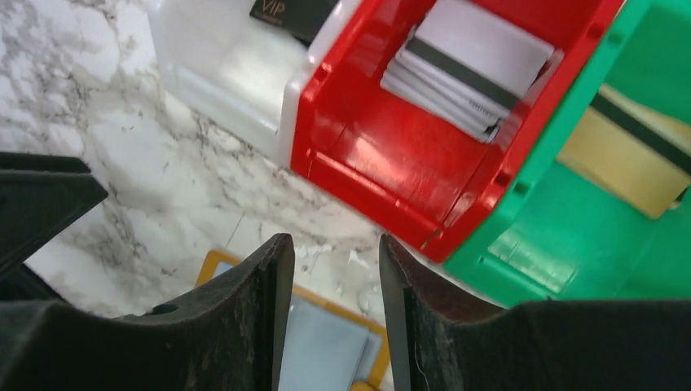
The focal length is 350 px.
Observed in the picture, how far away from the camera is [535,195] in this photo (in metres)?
0.248

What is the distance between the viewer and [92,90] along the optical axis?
314 millimetres

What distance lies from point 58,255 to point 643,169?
0.464m

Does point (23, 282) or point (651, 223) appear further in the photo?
point (23, 282)

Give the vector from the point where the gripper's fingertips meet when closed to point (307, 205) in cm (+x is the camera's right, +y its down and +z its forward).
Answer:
(-2.6, -1.3, 12.5)

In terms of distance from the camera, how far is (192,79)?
0.811 ft

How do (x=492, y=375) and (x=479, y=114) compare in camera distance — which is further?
(x=479, y=114)

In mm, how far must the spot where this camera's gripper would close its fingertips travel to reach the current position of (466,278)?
107

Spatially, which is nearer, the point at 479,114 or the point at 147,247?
the point at 479,114

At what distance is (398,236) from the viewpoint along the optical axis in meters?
0.229

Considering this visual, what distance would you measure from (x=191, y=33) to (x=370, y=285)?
22.9 cm

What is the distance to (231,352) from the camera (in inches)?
2.86

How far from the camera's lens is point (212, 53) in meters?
0.289

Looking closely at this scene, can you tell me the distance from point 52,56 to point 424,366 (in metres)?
0.420

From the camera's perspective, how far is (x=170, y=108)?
30.0 cm

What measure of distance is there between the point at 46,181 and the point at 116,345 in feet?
0.502

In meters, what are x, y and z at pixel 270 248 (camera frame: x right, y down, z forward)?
(-0.026, 0.017, 0.122)

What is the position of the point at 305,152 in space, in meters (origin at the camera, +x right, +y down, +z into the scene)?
(-0.027, -0.029, 0.227)

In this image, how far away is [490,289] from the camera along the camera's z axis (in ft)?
0.697

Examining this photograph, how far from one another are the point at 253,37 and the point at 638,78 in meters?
0.279

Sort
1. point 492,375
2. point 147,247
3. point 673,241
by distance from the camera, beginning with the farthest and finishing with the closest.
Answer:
1. point 147,247
2. point 673,241
3. point 492,375

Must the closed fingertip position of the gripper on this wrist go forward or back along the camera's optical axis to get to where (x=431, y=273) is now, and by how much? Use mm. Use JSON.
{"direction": "back", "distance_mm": 51}

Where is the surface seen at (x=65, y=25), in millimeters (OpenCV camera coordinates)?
(-262, -160, 324)

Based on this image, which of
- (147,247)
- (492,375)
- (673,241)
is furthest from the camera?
(147,247)

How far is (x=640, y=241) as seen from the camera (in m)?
0.236

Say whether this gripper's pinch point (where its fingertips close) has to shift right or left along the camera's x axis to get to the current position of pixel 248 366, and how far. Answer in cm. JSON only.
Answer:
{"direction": "left", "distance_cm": 1.9}

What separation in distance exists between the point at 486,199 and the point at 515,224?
0.285 ft
